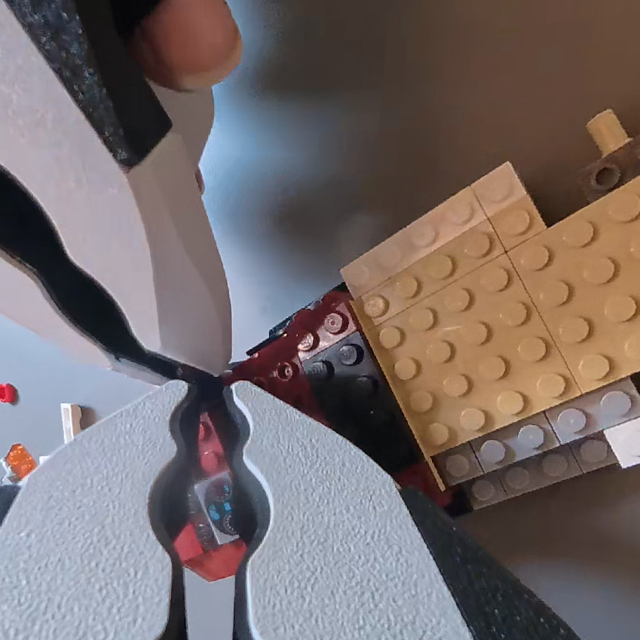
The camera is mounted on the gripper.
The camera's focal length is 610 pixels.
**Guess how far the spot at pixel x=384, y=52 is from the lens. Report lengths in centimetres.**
17.0 centimetres

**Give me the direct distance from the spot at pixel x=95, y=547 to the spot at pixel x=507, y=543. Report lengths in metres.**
0.111 metres

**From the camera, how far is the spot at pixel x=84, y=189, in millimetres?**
104 millimetres

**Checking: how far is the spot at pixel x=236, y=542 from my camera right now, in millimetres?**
137 millimetres

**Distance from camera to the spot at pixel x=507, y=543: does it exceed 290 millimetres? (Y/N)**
N

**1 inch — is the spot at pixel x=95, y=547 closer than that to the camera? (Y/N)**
N

